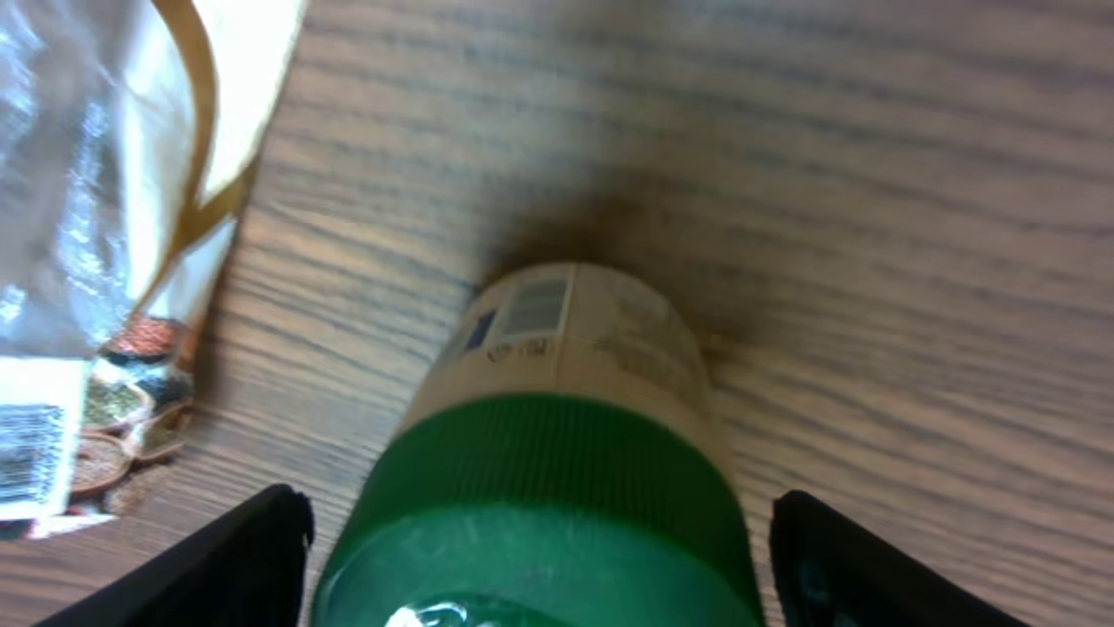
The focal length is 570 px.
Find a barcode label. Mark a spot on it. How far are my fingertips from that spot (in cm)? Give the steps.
Where the fingertips would meet: pixel (550, 518), depth ≈ 9.5 cm
Barcode label: pixel (531, 319), depth ≈ 10.6 cm
Ahead = object depth − fingertip depth = 10.6 − 9.5 = 1.1 cm
Right of the fingertips ≈ -0.4 cm
Down from the fingertips ≈ -3.3 cm
Total distance = √(ahead² + right² + down²) = √(1.1² + (-0.4)² + (-3.3)²) = 3.5 cm
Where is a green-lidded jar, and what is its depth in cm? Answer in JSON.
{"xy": [547, 514], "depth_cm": 6.6}
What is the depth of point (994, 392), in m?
0.14
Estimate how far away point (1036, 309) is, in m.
0.14
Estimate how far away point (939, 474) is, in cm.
15.7
